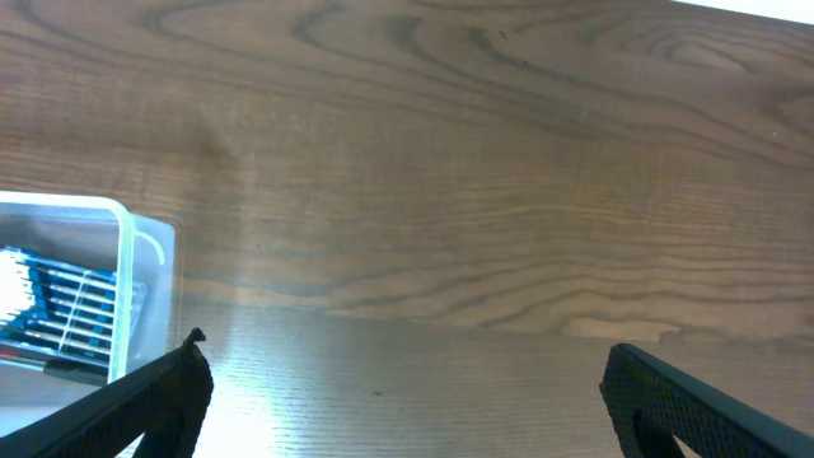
The fingertips would draw level with the container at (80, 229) after a forward move of 10 in.
Centering the tool tip on the container calls for a sideways translation of 11 in left.
